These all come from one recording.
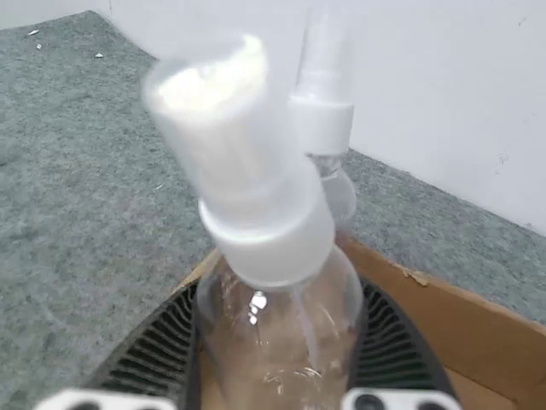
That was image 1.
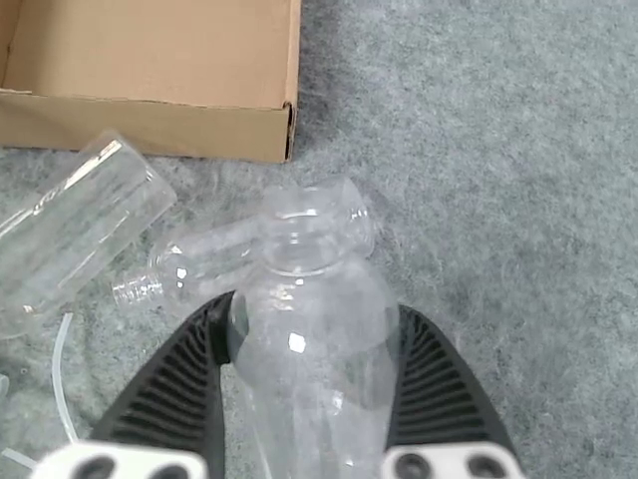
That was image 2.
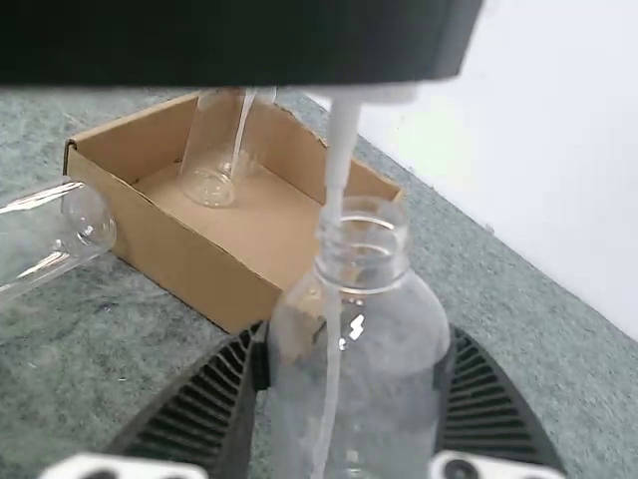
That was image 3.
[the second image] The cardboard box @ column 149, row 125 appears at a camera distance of 8.1 inches.
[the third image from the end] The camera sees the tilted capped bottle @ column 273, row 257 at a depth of 3.3 inches.
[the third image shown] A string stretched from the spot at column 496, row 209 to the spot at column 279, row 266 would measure 10.0 inches.
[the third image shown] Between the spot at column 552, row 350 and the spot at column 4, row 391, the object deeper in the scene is the spot at column 552, row 350.
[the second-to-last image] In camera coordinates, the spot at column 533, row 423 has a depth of 8.6 inches.
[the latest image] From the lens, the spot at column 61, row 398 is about 7.4 inches away.
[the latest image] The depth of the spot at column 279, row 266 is 11.7 inches.
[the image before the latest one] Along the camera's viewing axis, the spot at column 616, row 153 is 10.9 inches out.
